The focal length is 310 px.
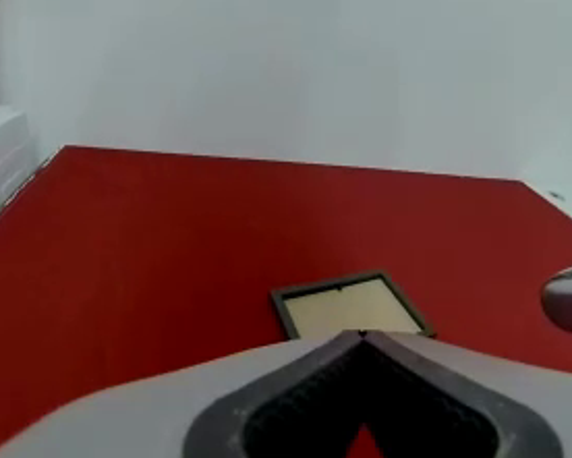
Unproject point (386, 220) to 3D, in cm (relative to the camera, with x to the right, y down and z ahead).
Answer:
(16.7, -1.2, 50.7)

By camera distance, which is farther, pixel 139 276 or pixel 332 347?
pixel 139 276

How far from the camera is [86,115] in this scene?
53.7 centimetres

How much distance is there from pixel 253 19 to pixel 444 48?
39.4 cm

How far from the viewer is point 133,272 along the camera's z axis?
0.357 meters

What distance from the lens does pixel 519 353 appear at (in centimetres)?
30.1

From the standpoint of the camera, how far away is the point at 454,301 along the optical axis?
1.213ft

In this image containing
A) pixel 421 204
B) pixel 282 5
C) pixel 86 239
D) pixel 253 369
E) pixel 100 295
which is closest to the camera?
pixel 253 369

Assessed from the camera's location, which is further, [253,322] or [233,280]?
[233,280]

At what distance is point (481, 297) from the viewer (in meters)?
0.376

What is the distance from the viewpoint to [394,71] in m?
0.551

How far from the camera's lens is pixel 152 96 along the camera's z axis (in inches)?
21.10

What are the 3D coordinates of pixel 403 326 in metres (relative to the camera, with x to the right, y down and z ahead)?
(0.124, 0.110, 0.325)

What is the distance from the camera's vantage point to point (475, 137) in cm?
65.5

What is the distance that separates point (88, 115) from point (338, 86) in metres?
0.481

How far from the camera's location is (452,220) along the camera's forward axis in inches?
21.07

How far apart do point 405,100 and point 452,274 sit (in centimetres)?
38.7

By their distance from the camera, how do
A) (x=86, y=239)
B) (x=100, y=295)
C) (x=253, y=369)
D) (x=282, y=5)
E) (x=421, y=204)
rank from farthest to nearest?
(x=421, y=204) → (x=282, y=5) → (x=86, y=239) → (x=100, y=295) → (x=253, y=369)

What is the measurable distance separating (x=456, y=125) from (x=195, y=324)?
26.39 inches

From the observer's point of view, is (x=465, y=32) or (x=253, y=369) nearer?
(x=253, y=369)

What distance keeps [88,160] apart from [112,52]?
192mm

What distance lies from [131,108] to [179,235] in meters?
0.294

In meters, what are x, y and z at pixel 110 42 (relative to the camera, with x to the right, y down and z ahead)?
(-0.320, -0.306, 0.472)
